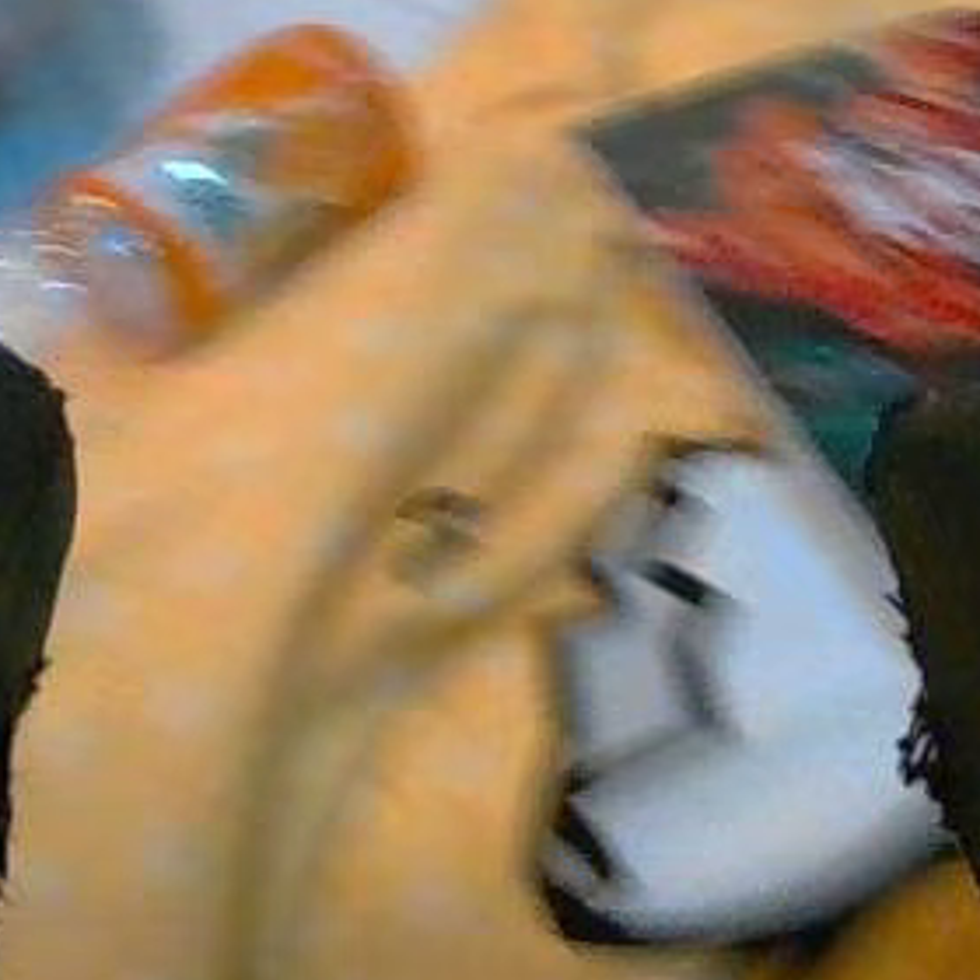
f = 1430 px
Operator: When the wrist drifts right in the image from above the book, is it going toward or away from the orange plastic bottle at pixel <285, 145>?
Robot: away from
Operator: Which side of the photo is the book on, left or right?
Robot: right
